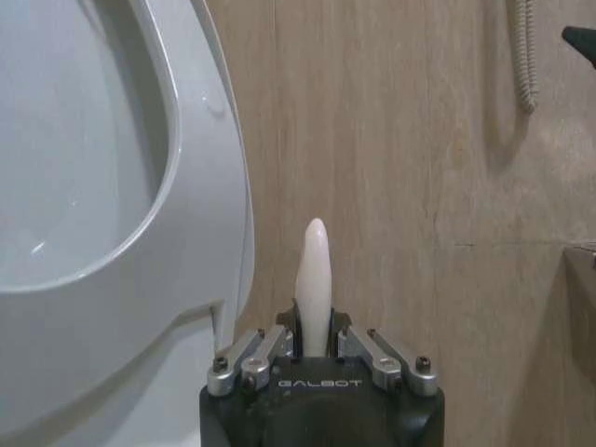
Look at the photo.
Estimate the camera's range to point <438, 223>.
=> Roughly 50.7 centimetres.
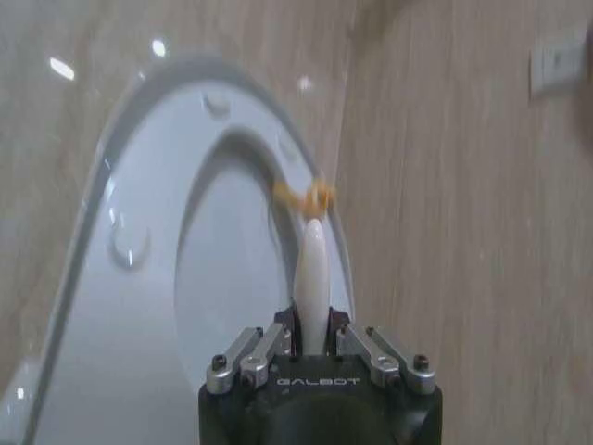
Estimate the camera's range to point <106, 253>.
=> Roughly 27.4 centimetres.
